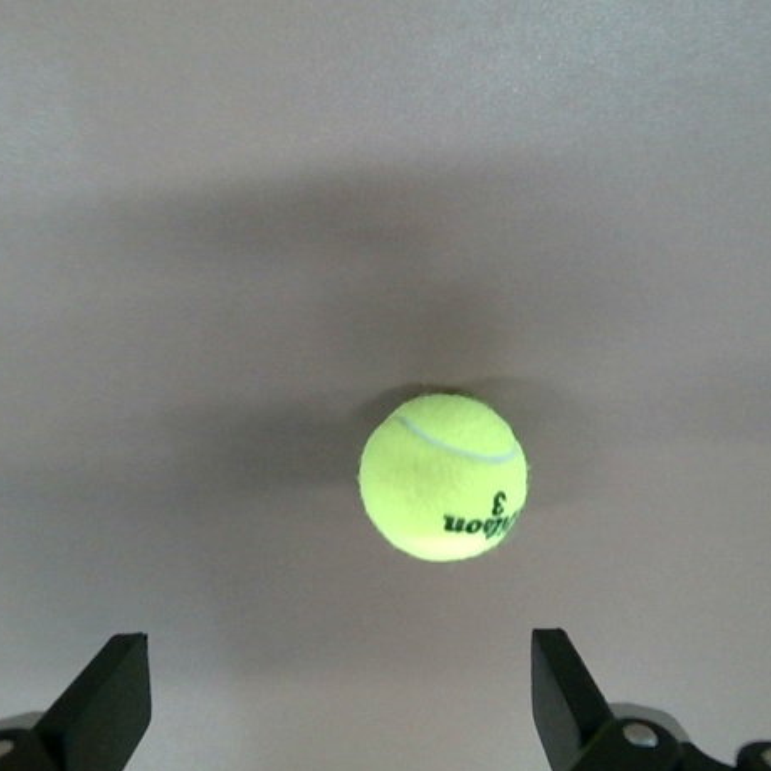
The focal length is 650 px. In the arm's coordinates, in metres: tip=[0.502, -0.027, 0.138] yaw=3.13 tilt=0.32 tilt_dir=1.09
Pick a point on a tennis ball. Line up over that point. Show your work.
Tennis ball: at (444, 471)
Where the gripper would land: (388, 467)
Error right in the picture: about 0.022 m
Error up in the picture: about 0.002 m
Picture right, in the arm's axes = (cos(yaw), sin(yaw)) = (cos(3.13), sin(3.13)) = (-1.000, 0.012)
Picture up, in the arm's axes = (-sin(yaw), cos(yaw)) = (-0.012, -1.000)
Move = error right * picture right + error up * picture up = 0.022 * (-1.000, 0.012) + 0.002 * (-0.012, -1.000) = (-0.022, -0.002) m
Target = tip + move = (0.502, -0.027) + (-0.022, -0.002) = (0.480, -0.029) m
Length of the move = sqrt((-0.022)^2 + (-0.002)^2) = 0.022 m
Lined up before the move (within 0.02 m)? 0.022 >= 0.02, so no
